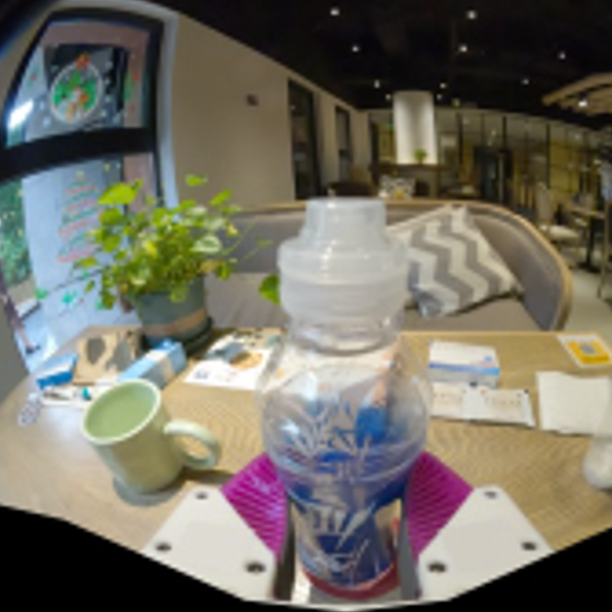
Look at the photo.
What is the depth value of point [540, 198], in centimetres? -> 278.3 cm
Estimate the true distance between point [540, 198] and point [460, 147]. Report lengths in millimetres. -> 2936 mm
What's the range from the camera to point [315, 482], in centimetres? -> 9.6 cm
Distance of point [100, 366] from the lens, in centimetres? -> 47.4 cm
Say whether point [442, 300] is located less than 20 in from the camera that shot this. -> No
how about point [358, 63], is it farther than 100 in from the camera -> Yes
